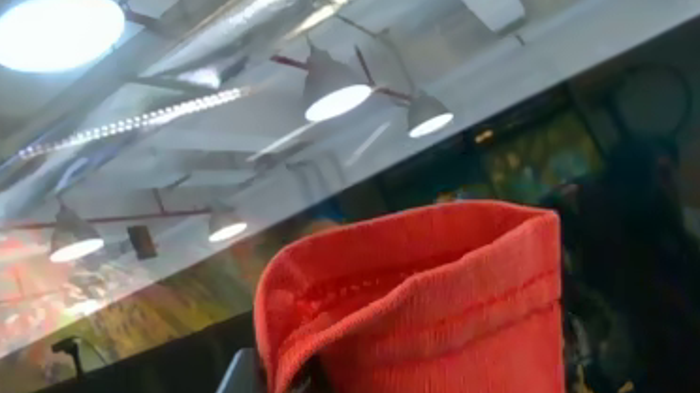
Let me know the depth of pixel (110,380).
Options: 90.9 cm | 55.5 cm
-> 90.9 cm
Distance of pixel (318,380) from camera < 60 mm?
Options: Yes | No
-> No
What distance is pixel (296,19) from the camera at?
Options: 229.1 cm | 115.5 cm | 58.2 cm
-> 229.1 cm
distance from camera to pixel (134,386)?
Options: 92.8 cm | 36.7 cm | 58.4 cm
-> 92.8 cm
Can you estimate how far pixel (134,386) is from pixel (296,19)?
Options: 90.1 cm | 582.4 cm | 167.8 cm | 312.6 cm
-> 167.8 cm
